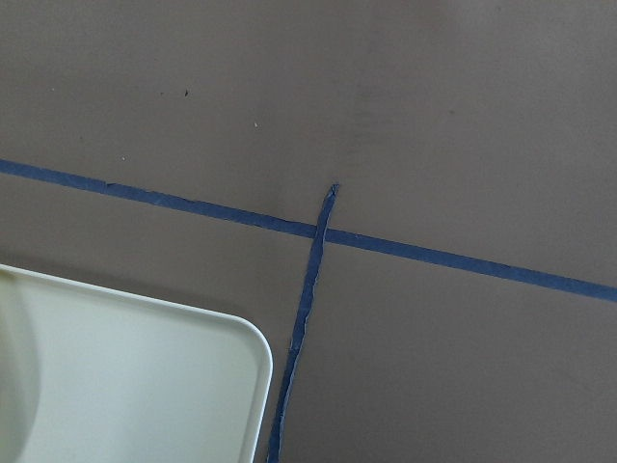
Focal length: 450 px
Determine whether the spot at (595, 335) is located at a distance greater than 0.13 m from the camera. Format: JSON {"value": true}
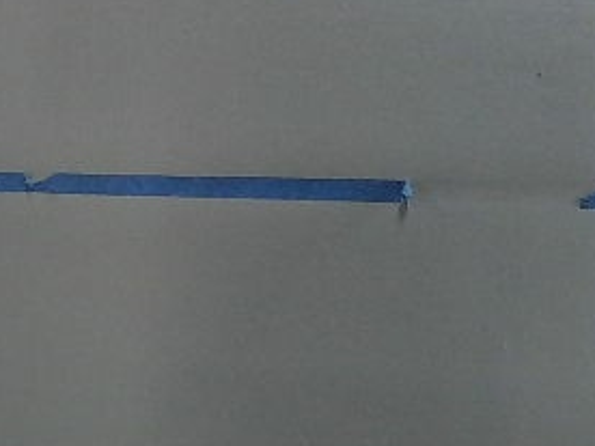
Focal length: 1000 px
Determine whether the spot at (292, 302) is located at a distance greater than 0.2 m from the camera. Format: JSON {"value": true}
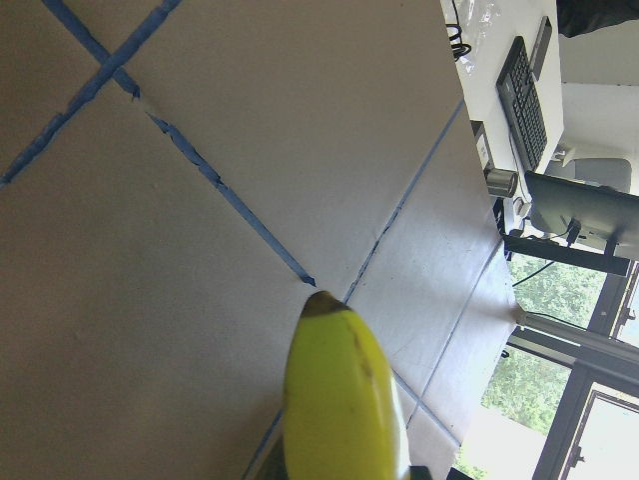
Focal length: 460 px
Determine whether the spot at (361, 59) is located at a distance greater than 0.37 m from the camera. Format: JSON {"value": true}
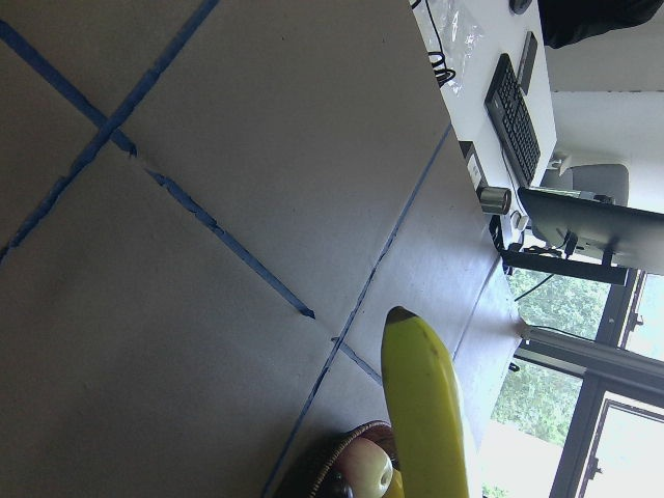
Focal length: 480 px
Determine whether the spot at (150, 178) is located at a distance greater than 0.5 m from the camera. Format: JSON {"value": false}
